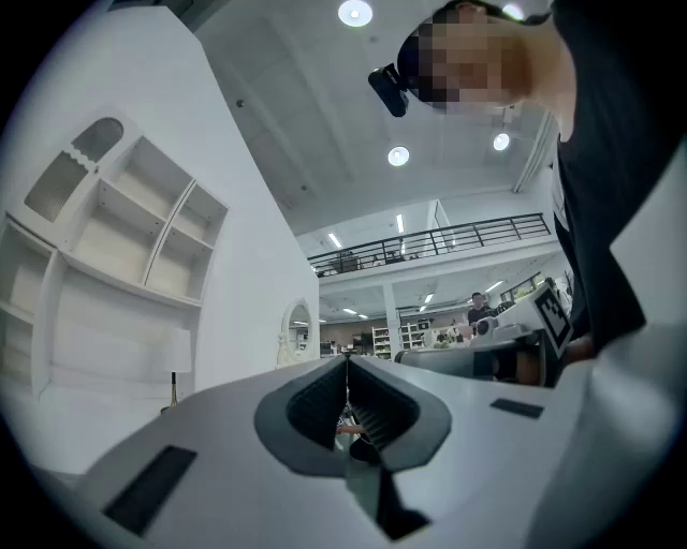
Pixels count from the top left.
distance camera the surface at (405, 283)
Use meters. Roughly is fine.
Depth: 3.9 m.

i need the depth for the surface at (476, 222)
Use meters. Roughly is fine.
3.6 m from the camera.

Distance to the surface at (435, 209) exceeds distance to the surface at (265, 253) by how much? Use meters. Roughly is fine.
3.5 m, approximately.

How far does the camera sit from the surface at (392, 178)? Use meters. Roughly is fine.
4.4 m from the camera.

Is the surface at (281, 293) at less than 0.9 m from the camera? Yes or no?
No

